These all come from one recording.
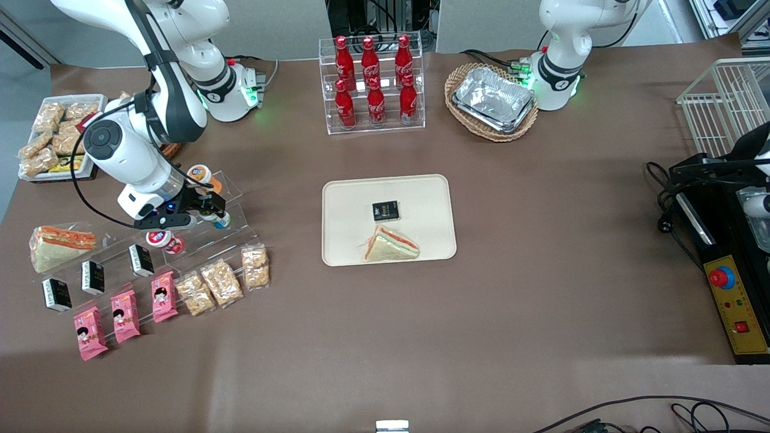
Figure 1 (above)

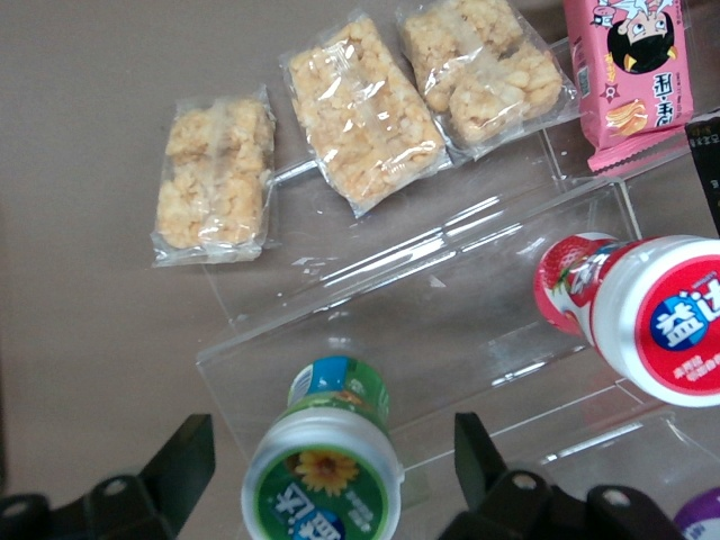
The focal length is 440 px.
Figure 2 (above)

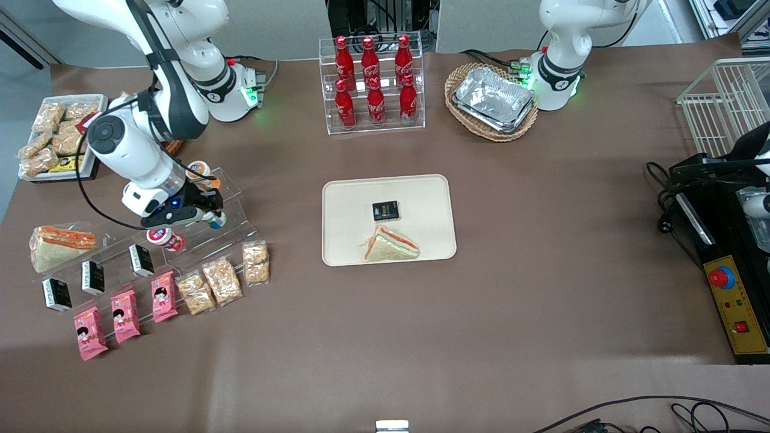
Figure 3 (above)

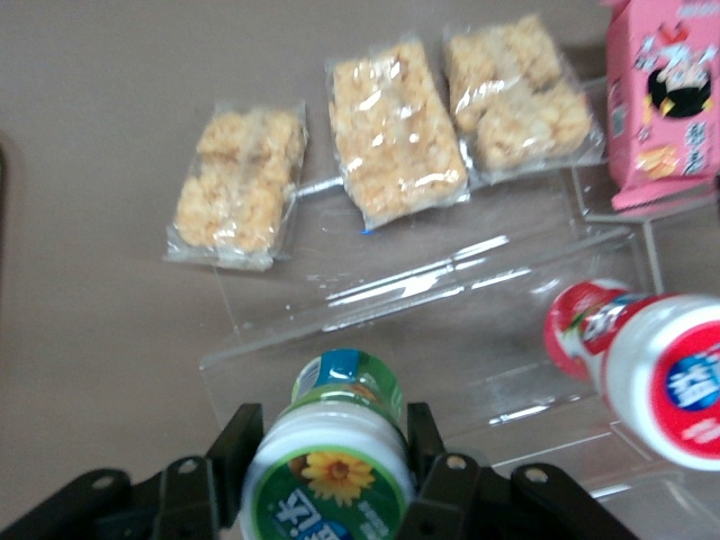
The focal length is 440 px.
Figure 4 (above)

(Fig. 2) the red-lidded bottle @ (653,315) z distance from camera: 5.4 inches
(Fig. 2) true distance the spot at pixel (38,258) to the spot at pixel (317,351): 8.5 inches
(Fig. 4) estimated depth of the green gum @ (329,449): 4.9 inches
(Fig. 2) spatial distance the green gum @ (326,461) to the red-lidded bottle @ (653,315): 4.5 inches
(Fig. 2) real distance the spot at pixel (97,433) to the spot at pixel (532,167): 14.8 inches
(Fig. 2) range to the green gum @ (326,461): 5.6 inches
